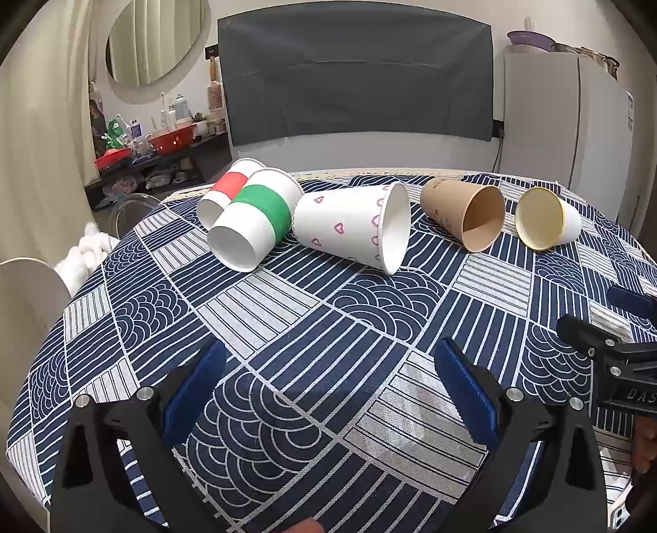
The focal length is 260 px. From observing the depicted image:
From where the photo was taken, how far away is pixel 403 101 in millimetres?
844

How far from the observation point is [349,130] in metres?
0.925

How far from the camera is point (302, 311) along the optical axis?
0.185 meters

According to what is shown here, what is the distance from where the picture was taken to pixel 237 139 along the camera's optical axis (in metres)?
0.937

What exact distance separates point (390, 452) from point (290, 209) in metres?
0.211

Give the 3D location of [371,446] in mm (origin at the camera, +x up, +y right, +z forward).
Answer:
(-90, 22, 105)

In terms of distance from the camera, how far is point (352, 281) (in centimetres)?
20.9

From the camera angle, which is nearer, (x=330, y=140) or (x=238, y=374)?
(x=238, y=374)

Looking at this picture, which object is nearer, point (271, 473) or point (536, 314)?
point (271, 473)

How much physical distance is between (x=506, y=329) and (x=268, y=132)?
1.041 metres

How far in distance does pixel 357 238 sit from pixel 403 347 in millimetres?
83

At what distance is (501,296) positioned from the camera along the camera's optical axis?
0.180 m

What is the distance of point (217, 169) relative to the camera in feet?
2.794

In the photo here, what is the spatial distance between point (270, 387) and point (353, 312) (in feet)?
0.259

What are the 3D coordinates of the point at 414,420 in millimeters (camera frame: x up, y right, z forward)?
(-82, 45, 114)

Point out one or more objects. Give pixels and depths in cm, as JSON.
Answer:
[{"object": "table", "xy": [329, 313], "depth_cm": 18.2}, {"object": "brown cup", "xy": [451, 208], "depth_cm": 22.5}]

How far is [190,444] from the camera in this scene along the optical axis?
0.333ft

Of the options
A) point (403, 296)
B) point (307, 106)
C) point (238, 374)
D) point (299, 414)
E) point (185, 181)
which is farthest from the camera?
point (307, 106)
